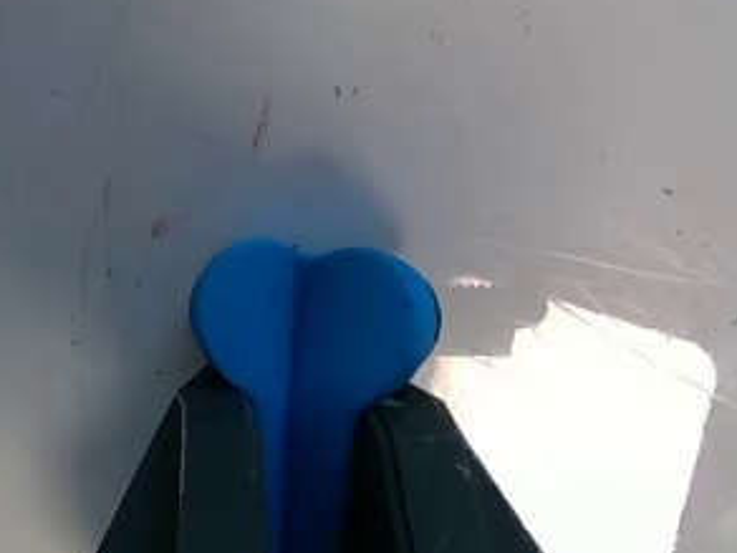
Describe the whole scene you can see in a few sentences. Two blue, rounded fingertips on dark mounts are pressed together at the bottom of the view, over a pale grey, shiny surface. The surface has scratches and small dark and reddish marks, and a bright patch of reflected light shows at the lower right.
What's the distance to the point located at [316, 316] from the camera position (cm)? Digits only. 11.2
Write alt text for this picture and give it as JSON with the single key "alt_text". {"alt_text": "Closed blue gripper fingertips on dark mounts above a scratched, shiny pale grey surface with a bright glare at the lower right"}
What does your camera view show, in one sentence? It shows a gripper with closed blue fingertips in front of a scuffed, glossy, pale surface with a bright reflection.
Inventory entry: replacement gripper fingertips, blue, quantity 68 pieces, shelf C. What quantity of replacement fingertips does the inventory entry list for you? The entry lists 68 pieces.
